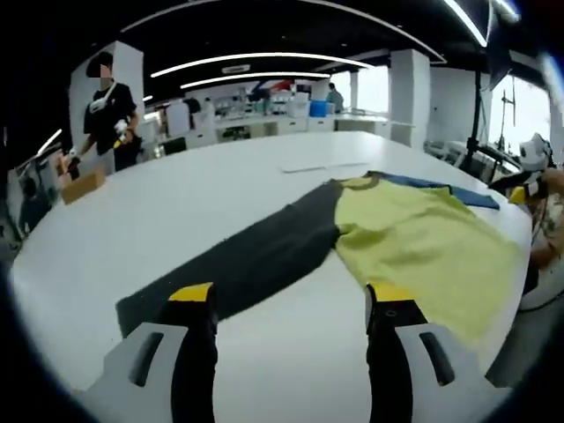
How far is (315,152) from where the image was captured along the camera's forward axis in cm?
66.1

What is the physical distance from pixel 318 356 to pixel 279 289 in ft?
0.284

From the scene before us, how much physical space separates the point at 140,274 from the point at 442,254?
0.442 metres

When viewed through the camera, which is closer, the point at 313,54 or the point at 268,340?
the point at 268,340

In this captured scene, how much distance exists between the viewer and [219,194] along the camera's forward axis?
39.9cm

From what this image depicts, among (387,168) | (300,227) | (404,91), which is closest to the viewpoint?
(300,227)

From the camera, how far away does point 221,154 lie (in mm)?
717

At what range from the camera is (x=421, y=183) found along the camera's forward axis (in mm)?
389

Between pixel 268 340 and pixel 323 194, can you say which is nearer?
pixel 268 340

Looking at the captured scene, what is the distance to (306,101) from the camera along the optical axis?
7.471 feet

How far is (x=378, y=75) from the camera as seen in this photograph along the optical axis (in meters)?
3.998

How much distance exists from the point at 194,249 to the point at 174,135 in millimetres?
2259

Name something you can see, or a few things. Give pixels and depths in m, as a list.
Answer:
- big white table [220, 189]: 0.423 m
- dark grey sleeve [238, 264]: 0.218 m

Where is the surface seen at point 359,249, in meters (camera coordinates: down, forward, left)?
(0.055, 0.226, -0.091)

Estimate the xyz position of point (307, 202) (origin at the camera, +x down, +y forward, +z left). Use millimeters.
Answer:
(-9, 344, -32)

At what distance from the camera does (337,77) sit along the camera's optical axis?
538.9 cm

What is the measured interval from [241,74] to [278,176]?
6602 mm

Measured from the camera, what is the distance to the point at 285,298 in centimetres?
18.1
